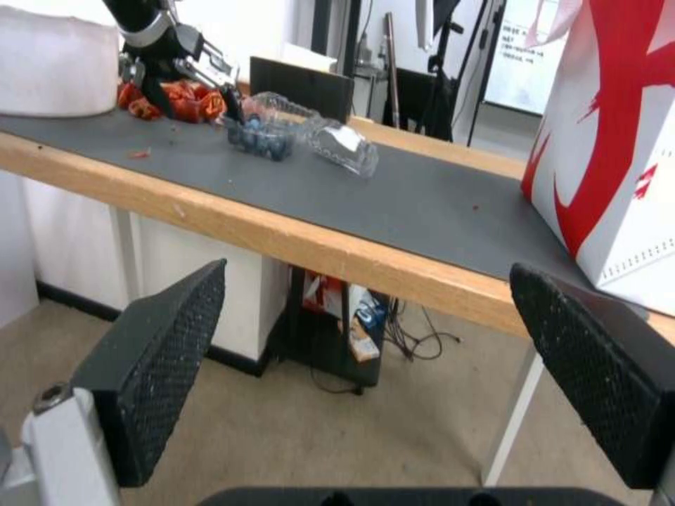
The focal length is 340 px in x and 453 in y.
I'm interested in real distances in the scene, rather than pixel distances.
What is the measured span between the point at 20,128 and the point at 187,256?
2.781 feet

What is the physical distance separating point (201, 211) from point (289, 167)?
0.149 meters

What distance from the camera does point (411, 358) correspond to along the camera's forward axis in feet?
4.956

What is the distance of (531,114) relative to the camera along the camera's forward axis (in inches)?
95.62

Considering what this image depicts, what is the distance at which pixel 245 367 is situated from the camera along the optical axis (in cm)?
127.4

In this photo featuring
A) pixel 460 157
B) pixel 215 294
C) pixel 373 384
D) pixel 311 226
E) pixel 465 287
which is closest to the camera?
pixel 215 294

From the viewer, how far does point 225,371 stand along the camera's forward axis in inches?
49.91

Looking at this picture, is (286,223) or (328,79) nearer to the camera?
(286,223)

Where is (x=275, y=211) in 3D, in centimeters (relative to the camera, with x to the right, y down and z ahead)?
(-6.0, -3.2, 32.3)

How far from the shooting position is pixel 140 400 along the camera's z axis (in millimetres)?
77

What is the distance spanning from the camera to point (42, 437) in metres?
0.063

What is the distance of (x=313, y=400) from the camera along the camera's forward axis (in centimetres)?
123.8

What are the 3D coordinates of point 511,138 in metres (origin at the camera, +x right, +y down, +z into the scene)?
(1.401, -0.726, 2.779)

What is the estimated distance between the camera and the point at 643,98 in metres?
0.271

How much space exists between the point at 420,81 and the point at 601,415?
2911 mm

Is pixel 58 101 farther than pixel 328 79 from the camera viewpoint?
No

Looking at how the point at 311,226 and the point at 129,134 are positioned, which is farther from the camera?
the point at 129,134

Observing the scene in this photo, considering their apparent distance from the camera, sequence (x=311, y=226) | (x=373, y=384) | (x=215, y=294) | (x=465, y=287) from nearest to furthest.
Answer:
(x=215, y=294), (x=465, y=287), (x=311, y=226), (x=373, y=384)

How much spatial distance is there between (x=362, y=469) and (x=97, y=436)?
3.678ft

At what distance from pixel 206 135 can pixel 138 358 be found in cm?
46.2

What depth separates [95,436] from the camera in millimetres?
66

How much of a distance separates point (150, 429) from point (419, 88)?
2.938 m

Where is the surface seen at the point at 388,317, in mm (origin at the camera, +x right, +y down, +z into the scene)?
(234, 216, 1640)
